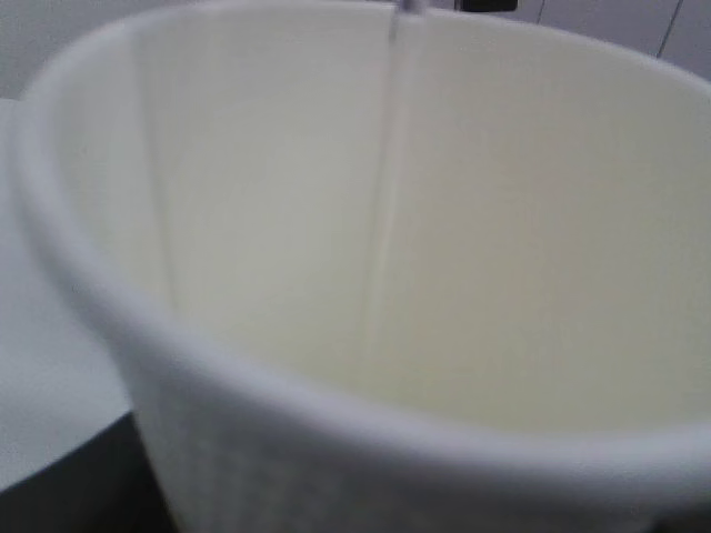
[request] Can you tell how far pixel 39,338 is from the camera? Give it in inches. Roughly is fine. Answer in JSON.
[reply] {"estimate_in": 10}
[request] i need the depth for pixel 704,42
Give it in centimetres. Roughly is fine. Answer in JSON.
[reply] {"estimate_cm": 157}
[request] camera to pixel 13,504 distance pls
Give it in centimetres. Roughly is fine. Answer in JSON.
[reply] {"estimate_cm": 7}
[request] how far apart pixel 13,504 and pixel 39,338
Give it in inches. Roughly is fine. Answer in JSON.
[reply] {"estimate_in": 9}
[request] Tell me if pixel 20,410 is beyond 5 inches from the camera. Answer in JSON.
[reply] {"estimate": true}
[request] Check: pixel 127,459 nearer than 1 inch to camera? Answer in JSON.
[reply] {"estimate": false}
